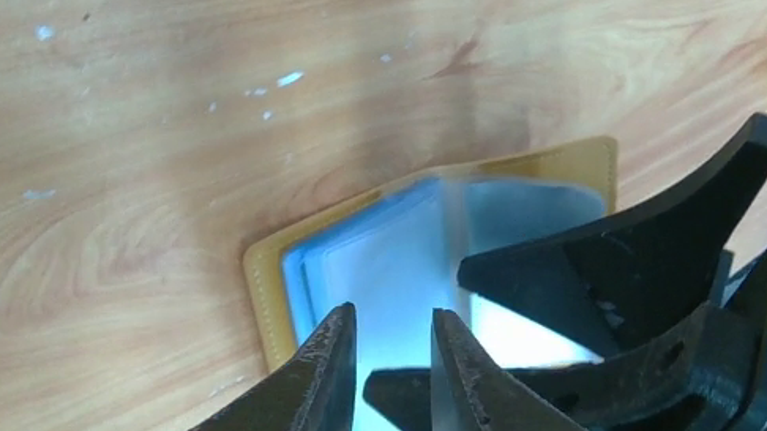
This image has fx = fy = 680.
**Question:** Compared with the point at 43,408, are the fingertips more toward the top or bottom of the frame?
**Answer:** top

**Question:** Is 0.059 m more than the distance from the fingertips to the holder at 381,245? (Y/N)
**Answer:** N

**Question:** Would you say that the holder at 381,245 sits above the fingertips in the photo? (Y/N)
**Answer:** Y

